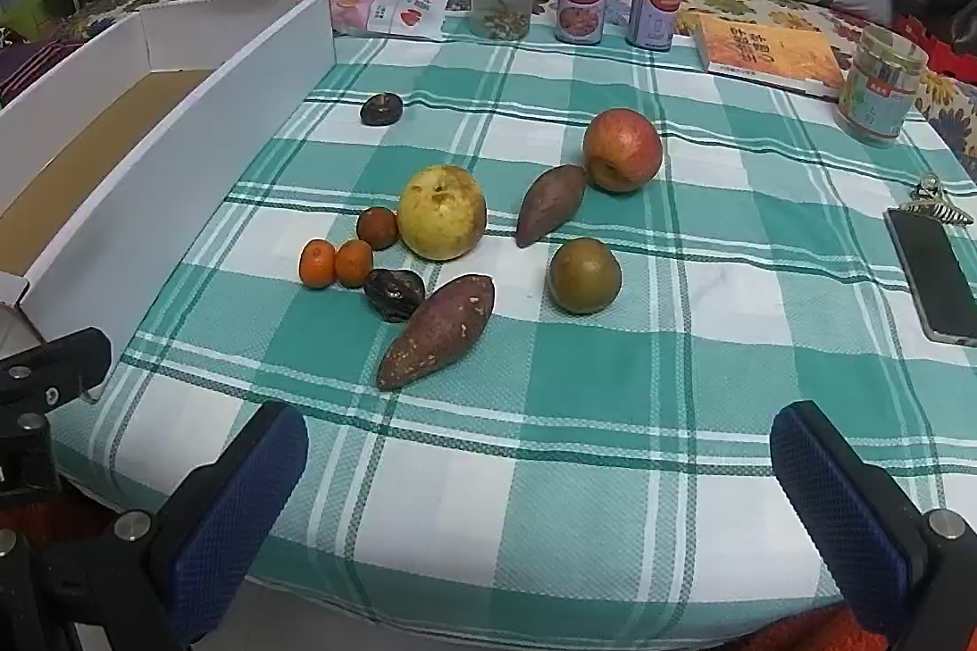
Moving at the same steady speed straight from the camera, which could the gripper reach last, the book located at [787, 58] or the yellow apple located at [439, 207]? the book
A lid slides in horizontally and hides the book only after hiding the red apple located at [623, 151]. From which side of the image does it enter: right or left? left
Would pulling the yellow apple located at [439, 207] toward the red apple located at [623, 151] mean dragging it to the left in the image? no
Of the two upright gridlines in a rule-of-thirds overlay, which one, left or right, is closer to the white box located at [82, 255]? left
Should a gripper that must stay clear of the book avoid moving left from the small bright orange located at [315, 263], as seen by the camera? no
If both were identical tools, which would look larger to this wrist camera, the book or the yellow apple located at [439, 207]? the yellow apple
